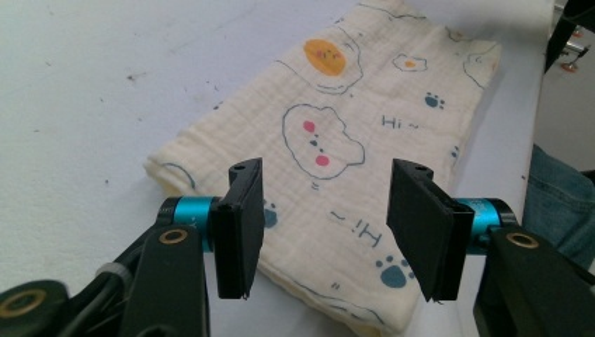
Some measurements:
Depth estimate for the cloth near (x=330, y=106), please. Tell me briefly.
=> Maybe 205 millimeters.
Depth estimate for the spot at pixel (x=267, y=216), please. Tell me briefly.
=> Maybe 147 millimeters.
Depth estimate for the spot at pixel (x=385, y=301), please. Tell me briefly.
=> Maybe 127 millimeters.
